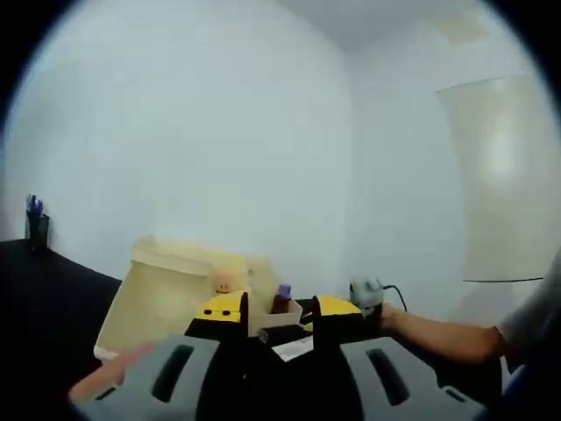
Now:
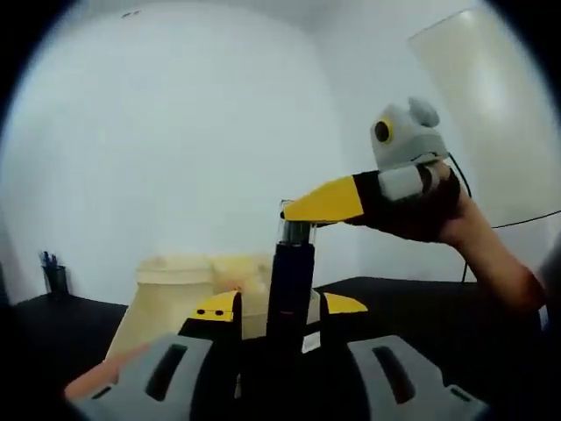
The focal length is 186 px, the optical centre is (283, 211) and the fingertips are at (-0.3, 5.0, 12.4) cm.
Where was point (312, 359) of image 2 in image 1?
[302, 362]
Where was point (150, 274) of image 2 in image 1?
[146, 254]
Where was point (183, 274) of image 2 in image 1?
[177, 261]
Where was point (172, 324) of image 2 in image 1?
[161, 307]
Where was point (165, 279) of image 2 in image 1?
[160, 262]
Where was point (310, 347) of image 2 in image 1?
[292, 355]
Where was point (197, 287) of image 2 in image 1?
[192, 277]
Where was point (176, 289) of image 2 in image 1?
[168, 275]
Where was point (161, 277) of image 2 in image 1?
[156, 260]
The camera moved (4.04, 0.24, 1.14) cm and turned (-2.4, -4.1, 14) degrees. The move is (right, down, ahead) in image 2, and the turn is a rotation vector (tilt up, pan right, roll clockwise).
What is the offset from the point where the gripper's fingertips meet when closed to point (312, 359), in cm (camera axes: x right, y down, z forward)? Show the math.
In image 1: (302, 362)
Lens distortion: too large to triangulate
Depth ≈ 21.0 cm
Right of the camera ≈ 4.3 cm
Down from the camera ≈ 22.1 cm
Offset = (right, down, depth) - fingertips = (4.3, 22.1, 21.0) - (-0.3, 5.0, 12.4) = (4.6, 17.1, 8.6) cm
If I closed now, would that point be between the fingertips? no
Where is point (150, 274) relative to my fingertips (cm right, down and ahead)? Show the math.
In image 1: (146, 254)
Lens distortion: too large to triangulate
Depth ≈ 22.7 cm
Right of the camera ≈ -21.1 cm
Down from the camera ≈ 10.0 cm
Offset = (right, down, depth) - fingertips = (-21.1, 10.0, 22.7) - (-0.3, 5.0, 12.4) = (-20.8, 5.0, 10.3) cm
If I closed now, would that point be between the fingertips? no
